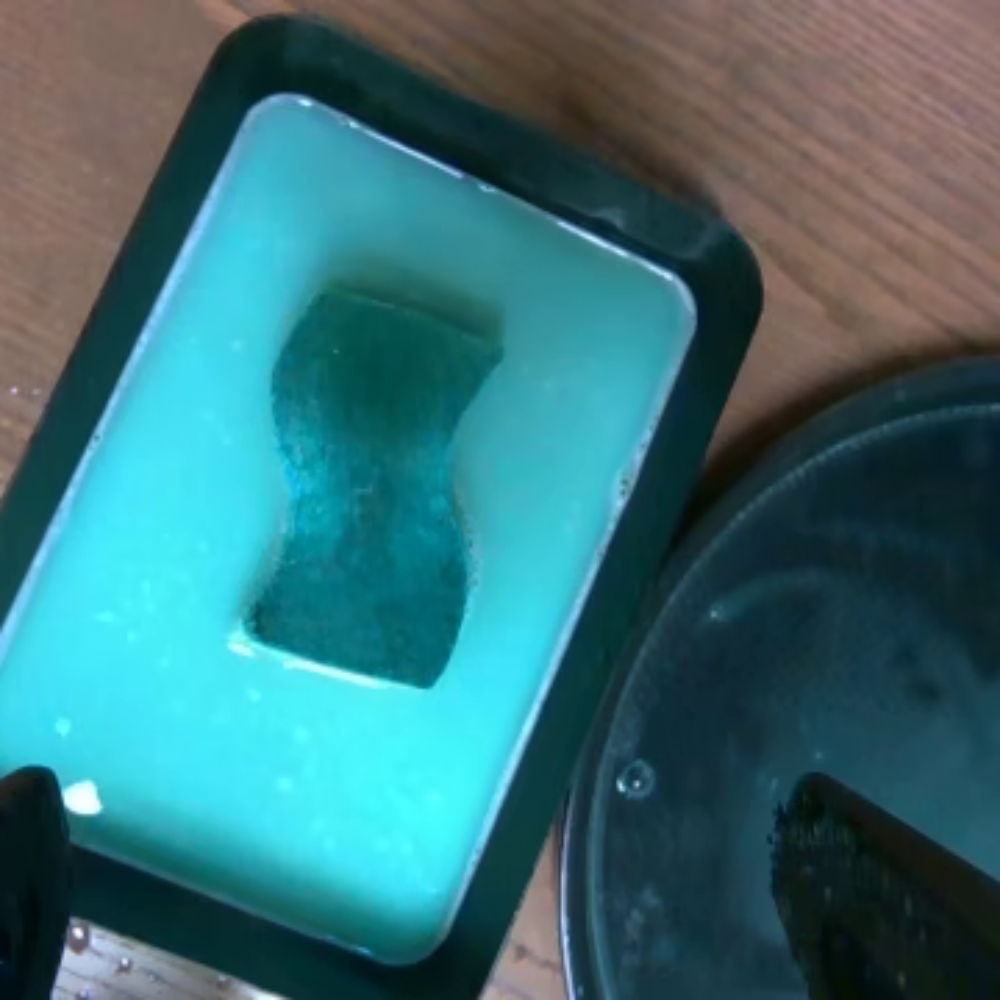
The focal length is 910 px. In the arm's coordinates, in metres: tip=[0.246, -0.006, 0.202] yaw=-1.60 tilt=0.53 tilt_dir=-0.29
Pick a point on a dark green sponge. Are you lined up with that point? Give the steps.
Dark green sponge: pixel (381, 370)
Where the gripper would land: (329, 644)
Gap right in the picture ≈ 0.015 m
Gap up in the picture ≈ 0.085 m
Picture right, in the arm's axes = (cos(yaw), sin(yaw)) = (cos(-1.60), sin(-1.60)) = (-0.029, -1.000)
Picture up, in the arm's axes = (-sin(yaw), cos(yaw)) = (1.000, -0.029)
Move = gap right × picture right + gap up × picture up = 0.015 × (-0.029, -1.000) + 0.085 × (1.000, -0.029) = (0.085, -0.017) m
New position = tip + move = (0.246, -0.006) + (0.085, -0.017) = (0.331, -0.023) m
Length of the move = √(0.085² + (-0.017)²) = 0.087 m
Lined up (within 0.02 m)? 0.087 ≥ 0.02, so no
